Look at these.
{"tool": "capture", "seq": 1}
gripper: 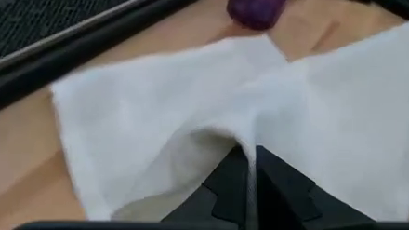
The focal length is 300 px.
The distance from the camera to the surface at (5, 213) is 177 mm.
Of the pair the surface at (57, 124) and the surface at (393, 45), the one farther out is the surface at (57, 124).
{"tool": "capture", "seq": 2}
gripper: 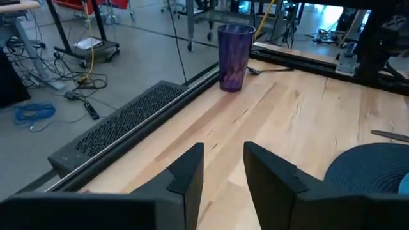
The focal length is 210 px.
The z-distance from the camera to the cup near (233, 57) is 504 mm.
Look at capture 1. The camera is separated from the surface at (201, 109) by 253 mm.
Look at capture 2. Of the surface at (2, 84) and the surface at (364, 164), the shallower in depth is the surface at (364, 164).
